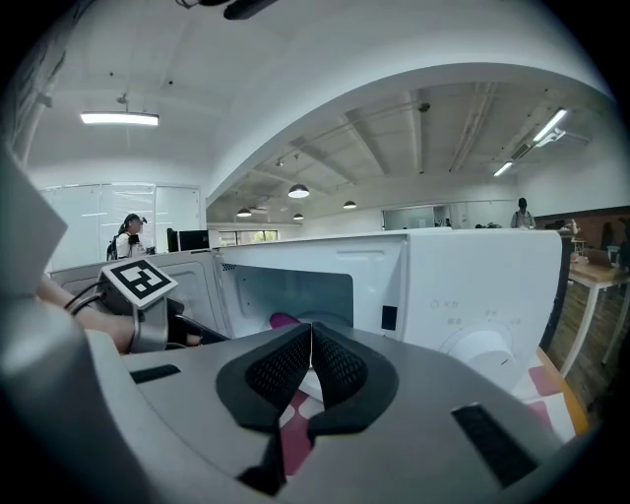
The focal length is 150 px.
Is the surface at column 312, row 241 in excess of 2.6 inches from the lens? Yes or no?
yes
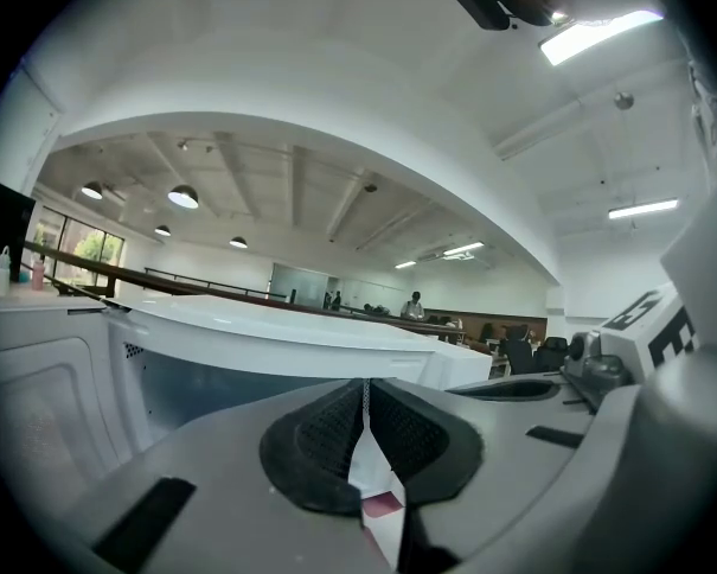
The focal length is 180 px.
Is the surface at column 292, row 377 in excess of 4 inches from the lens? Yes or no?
yes
